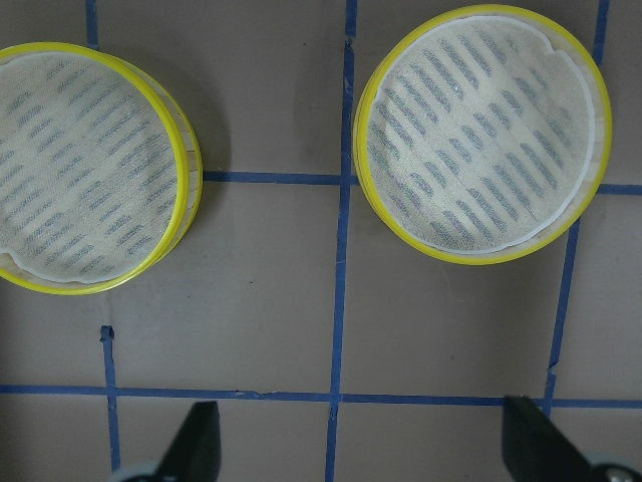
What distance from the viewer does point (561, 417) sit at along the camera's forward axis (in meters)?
0.523

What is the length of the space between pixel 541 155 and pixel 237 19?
31.3 centimetres

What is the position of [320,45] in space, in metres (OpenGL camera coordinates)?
(-0.002, 0.185, -0.441)

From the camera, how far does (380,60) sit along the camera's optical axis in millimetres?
447

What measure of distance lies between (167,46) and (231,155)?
0.115m

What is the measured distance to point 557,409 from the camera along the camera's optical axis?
1.710 feet

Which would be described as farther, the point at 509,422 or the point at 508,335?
the point at 508,335

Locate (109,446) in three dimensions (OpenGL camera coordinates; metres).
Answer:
(-0.241, -0.232, -0.526)

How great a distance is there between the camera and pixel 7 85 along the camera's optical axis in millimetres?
416

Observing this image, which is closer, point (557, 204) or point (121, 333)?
point (557, 204)

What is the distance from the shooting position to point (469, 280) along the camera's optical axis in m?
0.491

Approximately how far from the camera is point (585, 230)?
48.1 cm

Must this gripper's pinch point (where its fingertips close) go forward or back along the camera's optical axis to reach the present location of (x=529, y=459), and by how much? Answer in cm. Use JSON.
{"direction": "back", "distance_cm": 3.3}

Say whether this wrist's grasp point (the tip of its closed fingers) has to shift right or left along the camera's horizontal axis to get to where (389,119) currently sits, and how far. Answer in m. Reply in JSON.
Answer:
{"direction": "right", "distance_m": 0.050}

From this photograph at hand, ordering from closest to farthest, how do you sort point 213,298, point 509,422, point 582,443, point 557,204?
point 509,422
point 557,204
point 213,298
point 582,443

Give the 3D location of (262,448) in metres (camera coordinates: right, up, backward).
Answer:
(-0.069, -0.235, -0.528)

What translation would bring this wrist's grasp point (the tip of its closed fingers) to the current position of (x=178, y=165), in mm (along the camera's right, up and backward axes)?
(-135, 122, -236)

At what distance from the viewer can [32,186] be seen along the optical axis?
1.439ft

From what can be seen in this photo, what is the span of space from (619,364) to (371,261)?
0.299 metres

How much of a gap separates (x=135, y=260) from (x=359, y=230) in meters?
0.223

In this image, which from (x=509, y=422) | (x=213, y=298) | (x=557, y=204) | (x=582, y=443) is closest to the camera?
(x=509, y=422)

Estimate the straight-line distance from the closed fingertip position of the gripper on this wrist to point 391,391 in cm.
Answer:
37.6

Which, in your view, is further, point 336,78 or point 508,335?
point 508,335

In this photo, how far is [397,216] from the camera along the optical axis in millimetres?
449

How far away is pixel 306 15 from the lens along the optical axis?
43.5 cm

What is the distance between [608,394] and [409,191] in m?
0.328

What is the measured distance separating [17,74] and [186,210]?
193 mm
